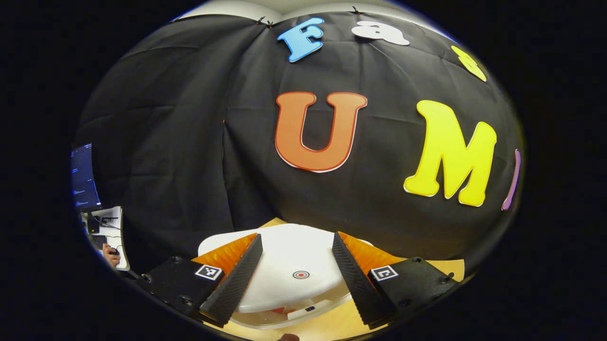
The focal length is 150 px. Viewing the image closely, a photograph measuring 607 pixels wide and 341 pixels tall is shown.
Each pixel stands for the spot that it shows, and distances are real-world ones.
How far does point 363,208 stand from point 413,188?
0.16 m

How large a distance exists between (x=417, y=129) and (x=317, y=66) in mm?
393

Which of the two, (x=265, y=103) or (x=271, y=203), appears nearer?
(x=265, y=103)

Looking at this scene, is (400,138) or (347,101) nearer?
(400,138)

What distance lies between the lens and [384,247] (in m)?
0.40

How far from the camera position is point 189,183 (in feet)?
1.72

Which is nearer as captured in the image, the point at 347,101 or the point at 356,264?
the point at 356,264

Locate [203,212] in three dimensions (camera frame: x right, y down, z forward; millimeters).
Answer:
(-467, 208, 582)

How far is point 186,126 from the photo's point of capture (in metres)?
0.45

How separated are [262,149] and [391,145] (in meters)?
0.43

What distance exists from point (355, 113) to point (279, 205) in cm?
45.5

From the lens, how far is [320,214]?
48.6cm

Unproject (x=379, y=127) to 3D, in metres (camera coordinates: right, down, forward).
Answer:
(0.208, -0.143, 0.356)

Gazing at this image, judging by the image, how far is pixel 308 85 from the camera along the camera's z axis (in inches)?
16.73

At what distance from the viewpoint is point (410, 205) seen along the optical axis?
344 millimetres

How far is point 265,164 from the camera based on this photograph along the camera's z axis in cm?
54.4

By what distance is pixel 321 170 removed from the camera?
0.46 meters
